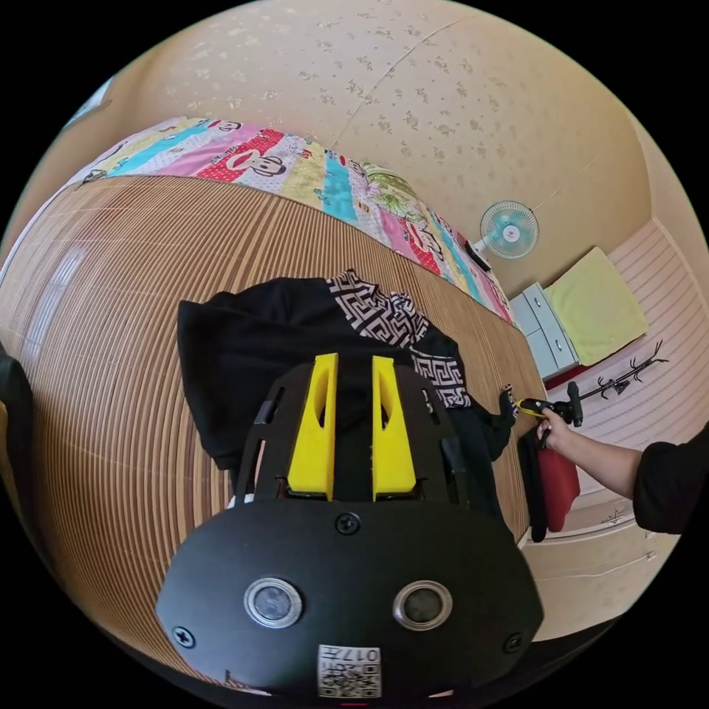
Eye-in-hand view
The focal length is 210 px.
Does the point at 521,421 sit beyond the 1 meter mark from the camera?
No

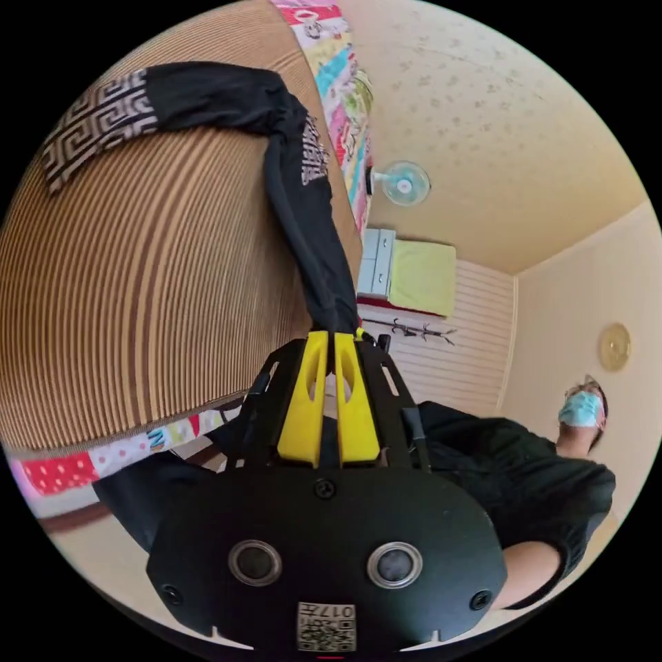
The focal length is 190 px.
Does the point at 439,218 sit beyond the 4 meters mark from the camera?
No

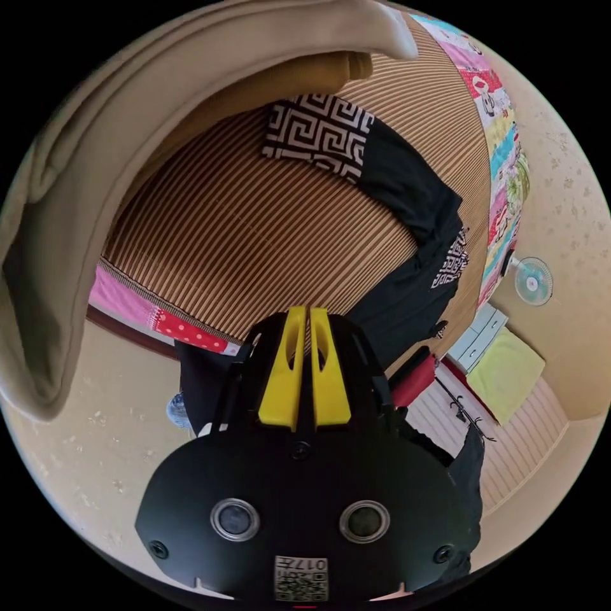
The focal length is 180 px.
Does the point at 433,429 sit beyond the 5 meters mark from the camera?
No

